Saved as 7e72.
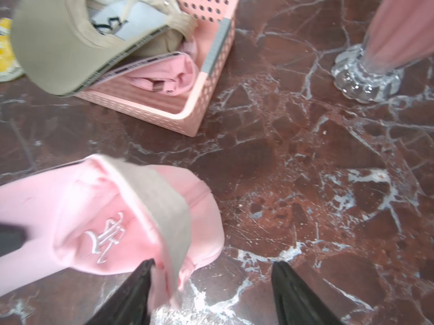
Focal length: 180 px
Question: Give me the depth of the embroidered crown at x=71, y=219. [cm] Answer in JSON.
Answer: {"estimate_cm": 13.8}

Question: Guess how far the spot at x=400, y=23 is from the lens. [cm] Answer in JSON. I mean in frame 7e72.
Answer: {"estimate_cm": 18.8}

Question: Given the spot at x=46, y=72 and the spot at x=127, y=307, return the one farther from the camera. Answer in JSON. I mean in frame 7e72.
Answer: {"estimate": "spot at x=46, y=72"}

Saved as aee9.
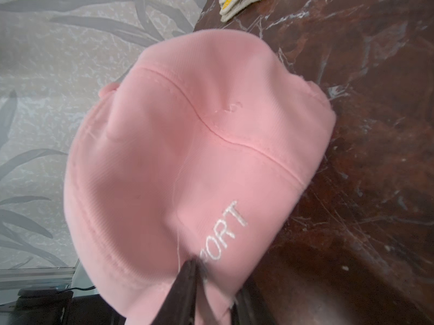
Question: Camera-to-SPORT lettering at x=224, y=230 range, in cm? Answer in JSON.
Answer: {"estimate_cm": 8.8}

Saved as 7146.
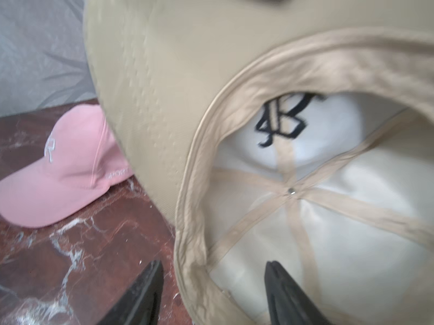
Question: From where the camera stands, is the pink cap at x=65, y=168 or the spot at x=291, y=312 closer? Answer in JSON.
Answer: {"estimate": "spot at x=291, y=312"}

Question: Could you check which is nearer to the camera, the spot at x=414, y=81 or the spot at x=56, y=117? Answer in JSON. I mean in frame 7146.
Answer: {"estimate": "spot at x=414, y=81"}

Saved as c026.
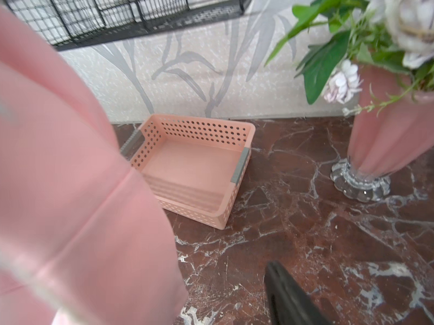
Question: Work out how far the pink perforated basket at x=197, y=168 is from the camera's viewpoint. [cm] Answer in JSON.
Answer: {"estimate_cm": 45.3}

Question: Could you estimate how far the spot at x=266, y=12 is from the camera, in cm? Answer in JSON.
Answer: {"estimate_cm": 38.7}

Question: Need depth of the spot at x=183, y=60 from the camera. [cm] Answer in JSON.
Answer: {"estimate_cm": 48.9}

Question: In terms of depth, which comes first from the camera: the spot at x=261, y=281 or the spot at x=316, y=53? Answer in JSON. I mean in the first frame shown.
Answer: {"estimate": "spot at x=261, y=281"}

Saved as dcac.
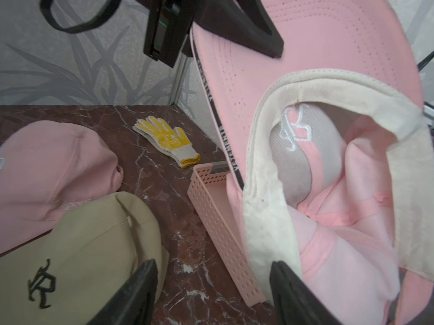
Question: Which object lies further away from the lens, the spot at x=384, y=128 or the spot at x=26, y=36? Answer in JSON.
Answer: {"estimate": "spot at x=26, y=36"}

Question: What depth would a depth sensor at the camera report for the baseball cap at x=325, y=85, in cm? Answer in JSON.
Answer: {"estimate_cm": 16.4}

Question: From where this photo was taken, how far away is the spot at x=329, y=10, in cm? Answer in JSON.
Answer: {"estimate_cm": 16.5}

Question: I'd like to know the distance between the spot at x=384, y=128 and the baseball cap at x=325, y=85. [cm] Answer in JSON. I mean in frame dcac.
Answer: {"estimate_cm": 6.9}

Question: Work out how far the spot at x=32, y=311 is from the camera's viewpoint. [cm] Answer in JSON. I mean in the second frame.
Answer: {"estimate_cm": 21.4}

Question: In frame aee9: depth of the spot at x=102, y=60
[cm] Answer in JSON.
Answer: {"estimate_cm": 41.0}

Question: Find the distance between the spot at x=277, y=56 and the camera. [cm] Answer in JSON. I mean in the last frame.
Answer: {"estimate_cm": 15.3}

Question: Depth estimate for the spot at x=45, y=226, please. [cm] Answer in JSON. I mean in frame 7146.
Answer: {"estimate_cm": 30.5}

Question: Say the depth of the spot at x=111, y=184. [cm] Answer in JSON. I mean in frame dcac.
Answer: {"estimate_cm": 37.5}

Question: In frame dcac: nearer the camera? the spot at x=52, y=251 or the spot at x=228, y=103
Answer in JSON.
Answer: {"estimate": "spot at x=228, y=103"}

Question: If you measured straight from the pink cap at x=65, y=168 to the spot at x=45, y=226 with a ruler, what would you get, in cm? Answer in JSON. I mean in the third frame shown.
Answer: {"estimate_cm": 9.8}

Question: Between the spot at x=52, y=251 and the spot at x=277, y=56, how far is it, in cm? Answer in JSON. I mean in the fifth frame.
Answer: {"estimate_cm": 31.5}

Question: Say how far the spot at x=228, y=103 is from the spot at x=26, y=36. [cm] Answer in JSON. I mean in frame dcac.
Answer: {"estimate_cm": 62.7}

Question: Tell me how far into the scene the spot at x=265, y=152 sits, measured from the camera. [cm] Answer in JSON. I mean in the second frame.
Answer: {"estimate_cm": 9.1}

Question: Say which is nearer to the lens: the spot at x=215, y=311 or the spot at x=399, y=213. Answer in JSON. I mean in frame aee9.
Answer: {"estimate": "spot at x=215, y=311"}

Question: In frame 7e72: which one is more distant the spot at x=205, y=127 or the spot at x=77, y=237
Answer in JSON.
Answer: {"estimate": "spot at x=205, y=127"}

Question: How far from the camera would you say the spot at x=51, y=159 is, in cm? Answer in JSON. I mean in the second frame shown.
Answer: {"estimate_cm": 42.9}

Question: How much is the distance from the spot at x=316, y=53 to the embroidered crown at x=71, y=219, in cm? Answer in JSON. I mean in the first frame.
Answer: {"estimate_cm": 38.4}

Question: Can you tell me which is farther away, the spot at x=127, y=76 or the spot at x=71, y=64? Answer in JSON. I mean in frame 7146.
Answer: {"estimate": "spot at x=71, y=64"}

